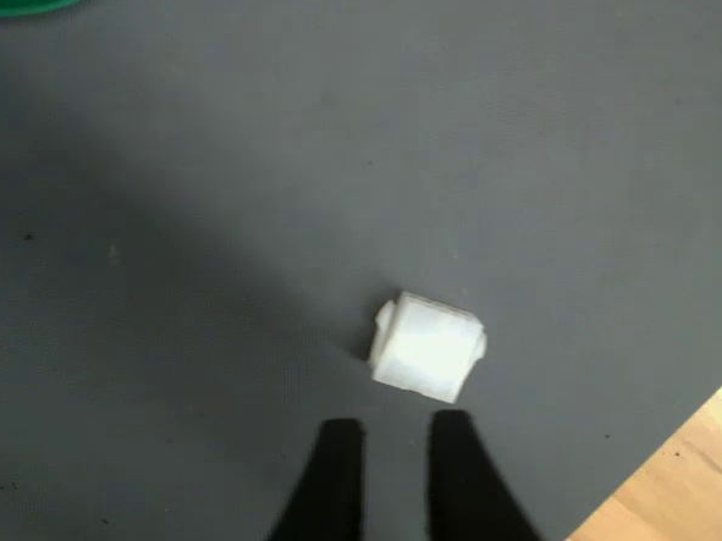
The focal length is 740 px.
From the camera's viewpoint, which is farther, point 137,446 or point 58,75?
point 137,446

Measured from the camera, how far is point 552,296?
0.705ft

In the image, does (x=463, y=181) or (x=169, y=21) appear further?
(x=463, y=181)

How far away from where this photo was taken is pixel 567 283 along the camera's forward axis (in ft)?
0.70

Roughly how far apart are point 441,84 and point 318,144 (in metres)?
0.04

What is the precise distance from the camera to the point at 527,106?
7.74 inches

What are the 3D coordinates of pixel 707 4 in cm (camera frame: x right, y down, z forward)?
(9.1, -7.0, 19.5)

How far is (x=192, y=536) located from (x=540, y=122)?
0.511ft

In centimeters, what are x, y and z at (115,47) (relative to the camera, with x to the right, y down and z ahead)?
(-5.8, -5.3, 17.8)

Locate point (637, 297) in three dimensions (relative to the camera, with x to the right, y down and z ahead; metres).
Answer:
(0.081, 0.008, 0.219)

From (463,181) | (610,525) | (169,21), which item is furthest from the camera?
(610,525)

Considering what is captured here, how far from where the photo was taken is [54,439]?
0.679 ft

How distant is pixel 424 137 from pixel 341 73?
2.7 centimetres

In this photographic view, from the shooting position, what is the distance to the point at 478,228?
0.20 metres

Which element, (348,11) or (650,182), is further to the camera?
(650,182)

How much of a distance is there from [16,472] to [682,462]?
0.20 metres

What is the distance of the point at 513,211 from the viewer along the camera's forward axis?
0.20m

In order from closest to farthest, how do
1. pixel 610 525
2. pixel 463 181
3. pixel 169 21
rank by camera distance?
pixel 169 21 → pixel 463 181 → pixel 610 525

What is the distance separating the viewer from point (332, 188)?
0.643 feet

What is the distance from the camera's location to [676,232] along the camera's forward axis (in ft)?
0.70

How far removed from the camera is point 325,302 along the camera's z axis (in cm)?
20.6

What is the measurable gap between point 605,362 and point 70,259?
155 millimetres

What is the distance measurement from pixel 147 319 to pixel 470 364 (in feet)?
0.29
